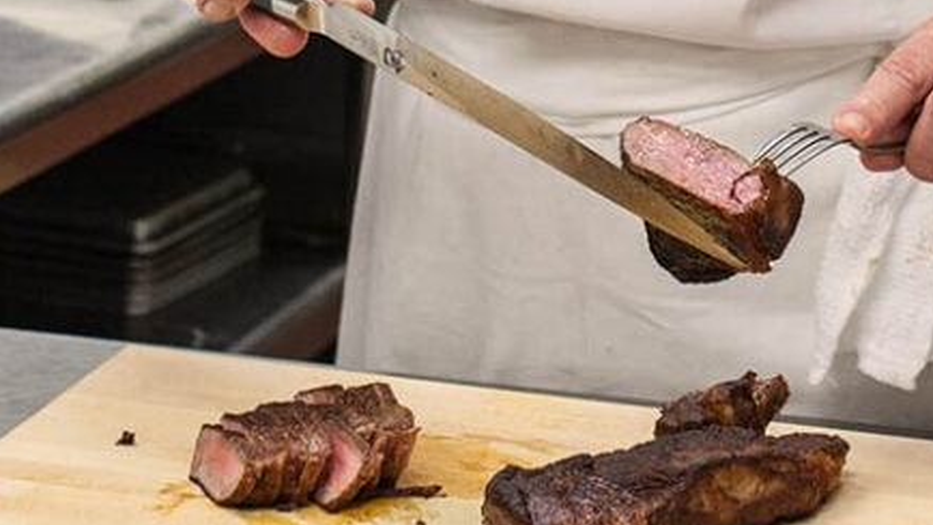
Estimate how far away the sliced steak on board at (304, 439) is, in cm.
144.1
